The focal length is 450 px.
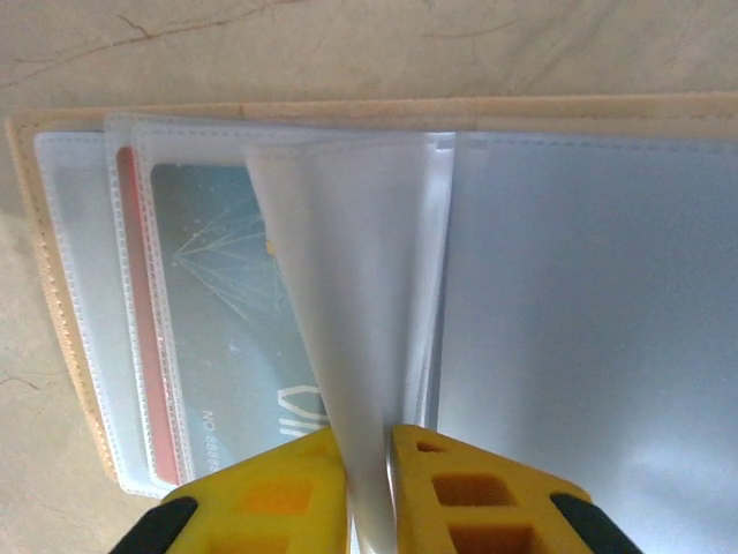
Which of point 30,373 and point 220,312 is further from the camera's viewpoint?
point 30,373

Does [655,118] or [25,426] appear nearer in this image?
[655,118]

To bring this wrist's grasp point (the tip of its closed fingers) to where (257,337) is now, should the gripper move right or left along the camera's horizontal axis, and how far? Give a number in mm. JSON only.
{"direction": "left", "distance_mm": 25}

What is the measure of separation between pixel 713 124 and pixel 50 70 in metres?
0.127

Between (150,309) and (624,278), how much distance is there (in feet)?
0.331

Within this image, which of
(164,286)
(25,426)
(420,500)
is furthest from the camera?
(25,426)

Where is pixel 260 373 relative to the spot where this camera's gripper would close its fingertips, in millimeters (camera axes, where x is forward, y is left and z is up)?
(10, 25, 14)

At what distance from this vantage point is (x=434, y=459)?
0.243ft

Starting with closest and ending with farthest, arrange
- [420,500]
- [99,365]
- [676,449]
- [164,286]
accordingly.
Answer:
[420,500] < [676,449] < [164,286] < [99,365]

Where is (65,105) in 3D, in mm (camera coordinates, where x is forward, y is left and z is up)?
(101, 67, 39)

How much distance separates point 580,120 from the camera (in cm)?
7.1

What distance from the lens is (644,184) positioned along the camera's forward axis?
70mm

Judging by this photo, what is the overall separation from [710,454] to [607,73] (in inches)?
2.75

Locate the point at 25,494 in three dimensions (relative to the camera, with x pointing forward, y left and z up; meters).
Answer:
(0.166, 0.125, -0.080)

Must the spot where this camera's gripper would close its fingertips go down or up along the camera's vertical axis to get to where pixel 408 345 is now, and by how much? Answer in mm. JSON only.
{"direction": "up", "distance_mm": 22}

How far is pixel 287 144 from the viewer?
0.084 m

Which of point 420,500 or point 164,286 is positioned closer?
point 420,500

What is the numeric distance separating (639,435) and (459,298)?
4.3cm

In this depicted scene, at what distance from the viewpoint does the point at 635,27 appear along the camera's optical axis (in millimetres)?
65

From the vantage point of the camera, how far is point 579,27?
0.067 m

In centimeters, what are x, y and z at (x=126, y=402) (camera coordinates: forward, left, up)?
(12.6, 6.7, -3.5)

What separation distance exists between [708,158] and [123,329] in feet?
0.415

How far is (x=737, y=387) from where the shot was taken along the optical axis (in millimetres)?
76

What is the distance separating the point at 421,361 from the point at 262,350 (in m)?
0.036

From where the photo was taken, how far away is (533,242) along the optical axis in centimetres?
7.8

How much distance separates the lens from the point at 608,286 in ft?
0.252

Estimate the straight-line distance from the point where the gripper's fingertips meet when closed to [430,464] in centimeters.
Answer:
2.3
